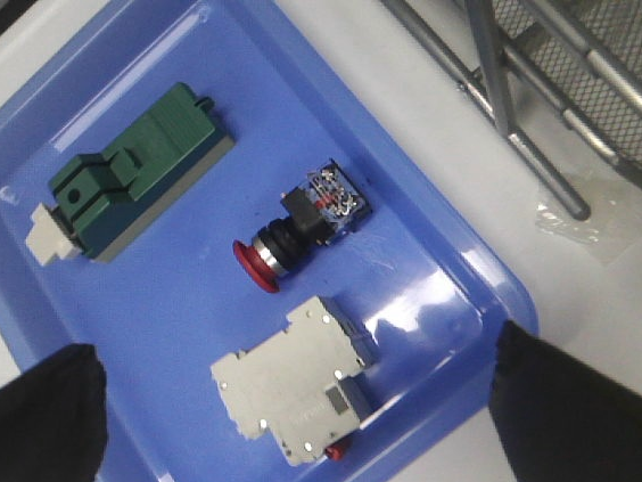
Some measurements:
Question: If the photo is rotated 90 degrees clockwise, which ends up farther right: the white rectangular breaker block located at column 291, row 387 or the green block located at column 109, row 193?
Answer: the green block

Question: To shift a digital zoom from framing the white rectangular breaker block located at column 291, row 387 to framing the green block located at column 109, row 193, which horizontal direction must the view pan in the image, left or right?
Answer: left

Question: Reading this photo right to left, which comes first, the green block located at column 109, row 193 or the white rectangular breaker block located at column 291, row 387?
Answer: the white rectangular breaker block

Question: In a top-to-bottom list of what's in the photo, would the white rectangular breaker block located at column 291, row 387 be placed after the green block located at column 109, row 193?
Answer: yes

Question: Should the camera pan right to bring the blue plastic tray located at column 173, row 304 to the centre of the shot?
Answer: no

